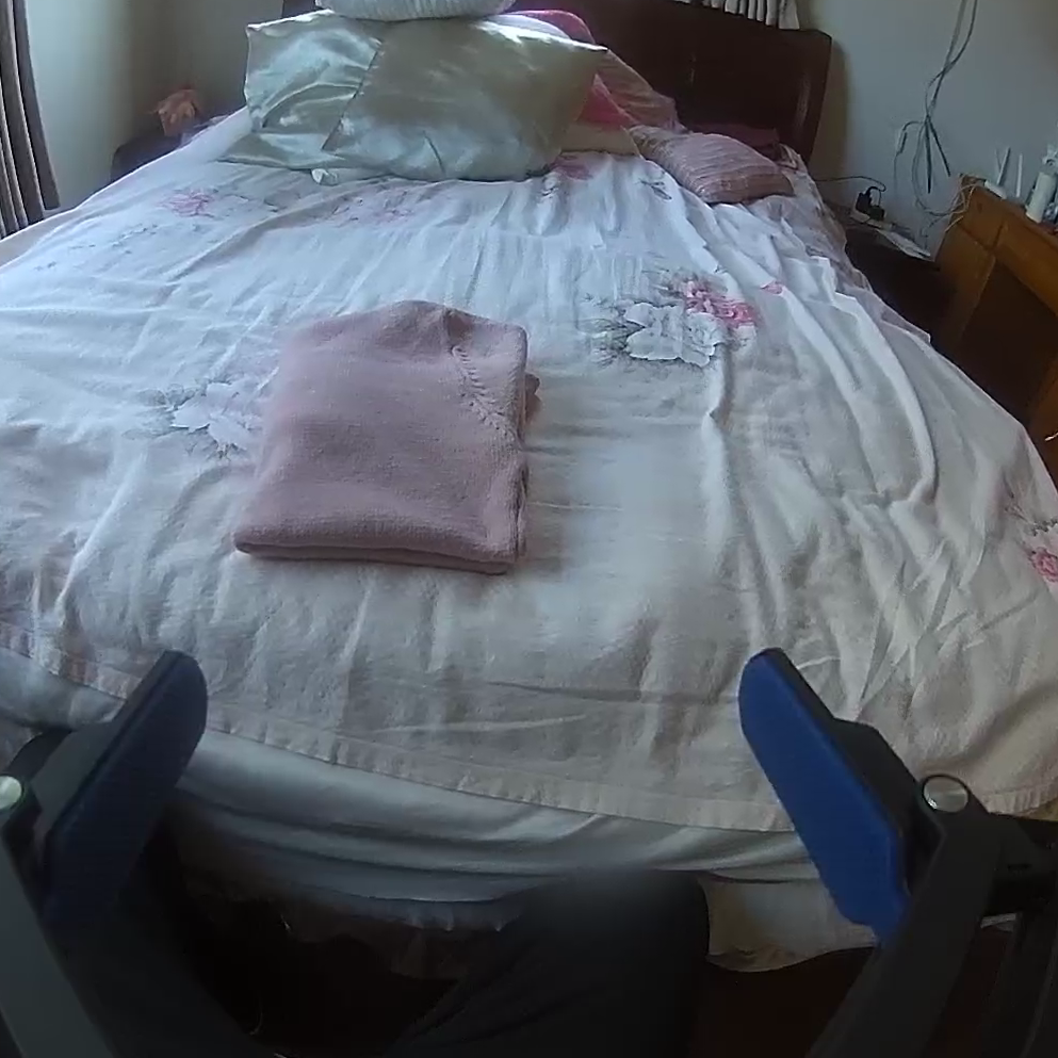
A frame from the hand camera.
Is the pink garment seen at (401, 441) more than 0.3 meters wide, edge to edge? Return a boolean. false
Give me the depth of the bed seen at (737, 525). around 52.4 centimeters
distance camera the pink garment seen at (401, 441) around 51.2 centimeters
